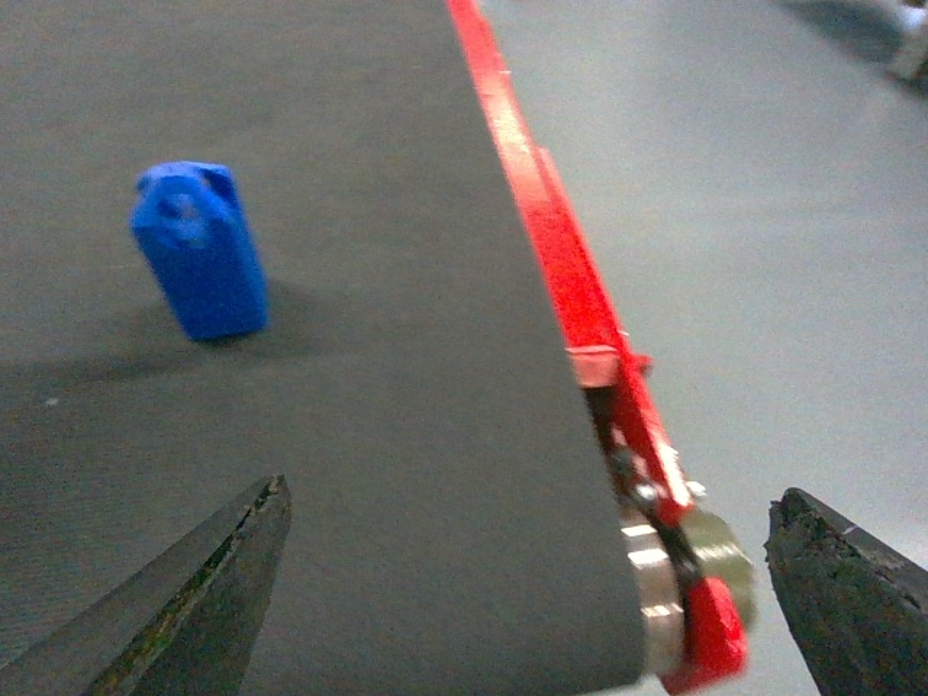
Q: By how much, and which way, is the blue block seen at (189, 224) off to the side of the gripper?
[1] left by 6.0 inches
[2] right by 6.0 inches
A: [1]
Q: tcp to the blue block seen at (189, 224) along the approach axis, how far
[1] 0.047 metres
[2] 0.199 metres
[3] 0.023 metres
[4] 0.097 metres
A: [2]
